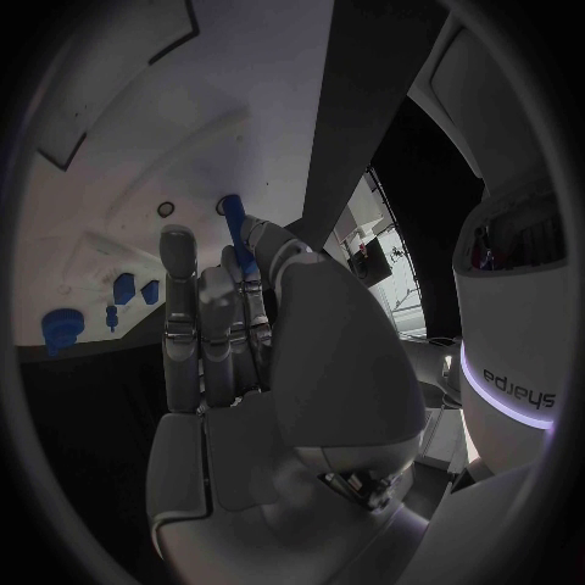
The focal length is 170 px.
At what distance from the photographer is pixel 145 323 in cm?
23.7

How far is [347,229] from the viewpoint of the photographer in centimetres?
142.2

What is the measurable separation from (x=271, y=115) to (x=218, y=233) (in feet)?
0.348

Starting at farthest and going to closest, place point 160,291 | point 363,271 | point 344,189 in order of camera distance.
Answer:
point 363,271 → point 344,189 → point 160,291

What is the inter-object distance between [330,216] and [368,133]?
0.171m

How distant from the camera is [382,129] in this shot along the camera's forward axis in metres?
0.131

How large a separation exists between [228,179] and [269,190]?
0.159 feet

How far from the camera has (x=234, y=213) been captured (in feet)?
0.384

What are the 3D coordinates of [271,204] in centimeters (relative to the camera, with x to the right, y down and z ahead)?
(-1.8, -7.6, 16.6)

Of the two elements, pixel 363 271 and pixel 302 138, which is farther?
pixel 363 271

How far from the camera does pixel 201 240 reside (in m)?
0.149

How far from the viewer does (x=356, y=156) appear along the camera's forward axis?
0.162 metres

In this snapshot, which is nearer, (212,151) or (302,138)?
(212,151)

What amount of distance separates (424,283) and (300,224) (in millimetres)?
1269

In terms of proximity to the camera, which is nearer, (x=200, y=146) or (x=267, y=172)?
(x=200, y=146)

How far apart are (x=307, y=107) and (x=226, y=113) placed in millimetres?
55

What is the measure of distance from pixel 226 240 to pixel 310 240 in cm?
23.3

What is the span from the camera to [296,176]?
14.7 cm

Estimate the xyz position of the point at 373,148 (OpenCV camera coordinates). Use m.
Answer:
(0.105, -0.143, 0.158)

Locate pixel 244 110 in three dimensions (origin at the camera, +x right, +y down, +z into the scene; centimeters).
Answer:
(-2.4, -7.9, 6.7)

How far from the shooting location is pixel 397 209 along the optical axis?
103.2 cm

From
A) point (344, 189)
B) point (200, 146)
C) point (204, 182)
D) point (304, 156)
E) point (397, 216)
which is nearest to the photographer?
point (200, 146)

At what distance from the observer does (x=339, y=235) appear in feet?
4.964
